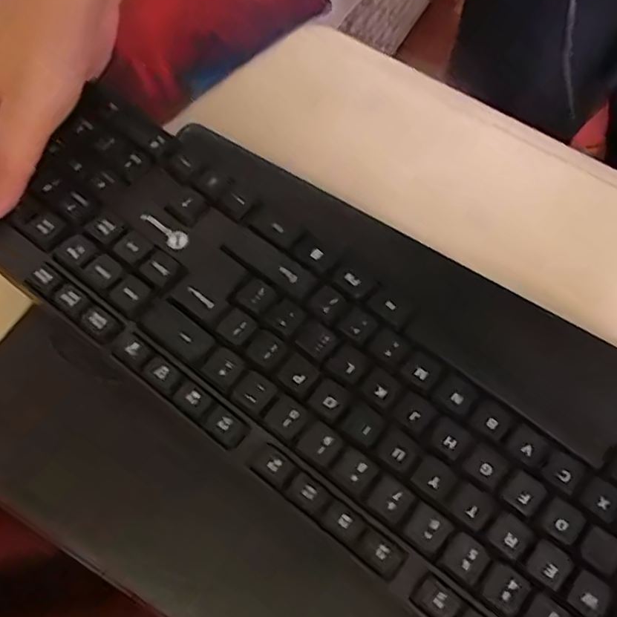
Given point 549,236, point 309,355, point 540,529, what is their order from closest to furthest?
point 540,529 → point 309,355 → point 549,236

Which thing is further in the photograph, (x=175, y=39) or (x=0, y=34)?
(x=175, y=39)

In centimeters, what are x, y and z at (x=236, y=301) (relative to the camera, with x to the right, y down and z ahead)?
(-3.4, -0.2, 28.7)

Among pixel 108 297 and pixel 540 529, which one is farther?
pixel 108 297

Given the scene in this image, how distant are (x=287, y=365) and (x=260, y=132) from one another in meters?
0.225

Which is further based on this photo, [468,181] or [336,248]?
[468,181]

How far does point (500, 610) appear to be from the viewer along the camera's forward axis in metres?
0.215

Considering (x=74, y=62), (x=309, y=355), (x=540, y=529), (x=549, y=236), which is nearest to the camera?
(x=540, y=529)

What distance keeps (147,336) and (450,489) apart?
0.503 ft

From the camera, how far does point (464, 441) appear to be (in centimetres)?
25.0

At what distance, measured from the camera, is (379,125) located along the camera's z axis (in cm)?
43.7

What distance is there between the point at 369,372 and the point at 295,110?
243mm

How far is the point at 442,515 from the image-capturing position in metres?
0.233

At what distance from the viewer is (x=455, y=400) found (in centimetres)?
26.0

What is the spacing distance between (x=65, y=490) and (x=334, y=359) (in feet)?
0.775

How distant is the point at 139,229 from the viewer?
306 millimetres

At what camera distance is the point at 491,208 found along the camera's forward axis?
1.410 ft

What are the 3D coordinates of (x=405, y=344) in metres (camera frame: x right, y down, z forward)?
(0.047, 0.018, 0.275)

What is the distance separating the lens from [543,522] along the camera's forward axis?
0.233 meters

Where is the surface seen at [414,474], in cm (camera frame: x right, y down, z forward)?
(4.6, 7.2, 24.2)

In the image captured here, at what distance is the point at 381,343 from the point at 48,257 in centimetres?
16.9

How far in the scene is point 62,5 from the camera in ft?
0.941

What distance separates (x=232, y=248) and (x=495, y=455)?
6.43 inches
